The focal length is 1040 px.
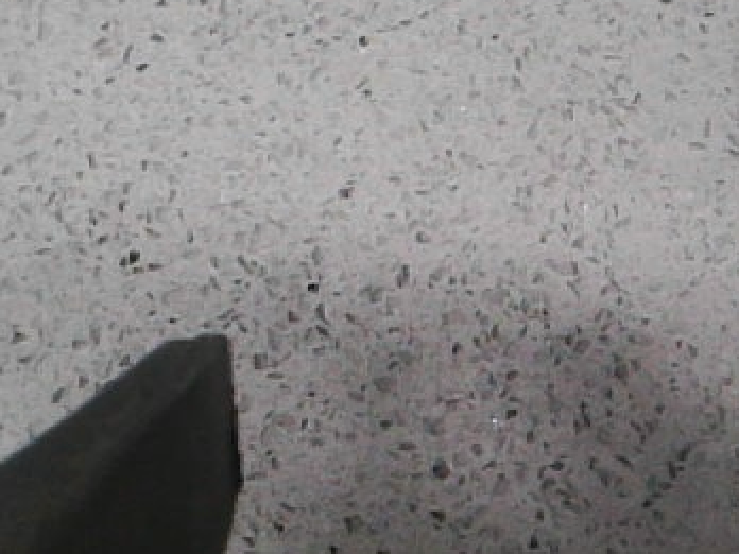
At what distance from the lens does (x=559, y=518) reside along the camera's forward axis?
0.610ft

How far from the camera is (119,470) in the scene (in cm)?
9.0

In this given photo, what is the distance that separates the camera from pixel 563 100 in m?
0.206

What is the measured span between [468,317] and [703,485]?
0.052 metres

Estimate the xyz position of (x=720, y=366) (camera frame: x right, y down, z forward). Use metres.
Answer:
(0.066, 0.017, 0.192)

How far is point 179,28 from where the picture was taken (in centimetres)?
21.1

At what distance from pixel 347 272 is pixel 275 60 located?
0.152ft

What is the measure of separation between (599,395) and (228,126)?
8.8cm

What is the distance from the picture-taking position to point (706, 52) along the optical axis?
0.686ft

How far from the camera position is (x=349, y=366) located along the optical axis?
0.634 feet

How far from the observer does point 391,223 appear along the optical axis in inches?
7.87

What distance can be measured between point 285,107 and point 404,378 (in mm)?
58

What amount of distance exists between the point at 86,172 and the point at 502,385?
0.088m

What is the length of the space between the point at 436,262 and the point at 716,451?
0.203ft

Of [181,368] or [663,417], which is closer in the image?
[181,368]

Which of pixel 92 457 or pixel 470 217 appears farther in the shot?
pixel 470 217

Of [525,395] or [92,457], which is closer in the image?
[92,457]

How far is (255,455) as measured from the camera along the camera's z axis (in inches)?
7.46

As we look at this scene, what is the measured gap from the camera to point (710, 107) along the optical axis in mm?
206

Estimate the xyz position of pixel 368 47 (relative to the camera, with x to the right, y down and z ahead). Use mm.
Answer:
(0, -47, 210)

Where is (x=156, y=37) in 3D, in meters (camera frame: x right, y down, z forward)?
(-0.042, -0.048, 0.211)
